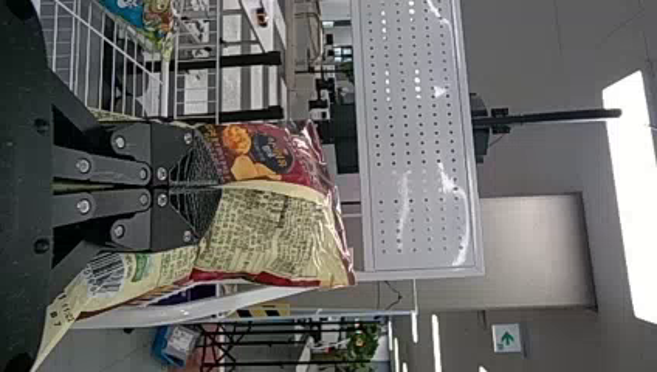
In camera coordinates, the point at (513, 42) has a depth of 2.98 metres.
Ranking the point at (512, 89) and the point at (574, 120) by depth, the farther comes out as the point at (512, 89).
Comparing the point at (538, 241) and the point at (369, 200), the more distant object is the point at (538, 241).
The point at (476, 279) is farther from the camera than the point at (115, 344) by 0.38 metres.
The point at (512, 89) lies at a distance from the point at (513, 42) of about 0.41 metres.
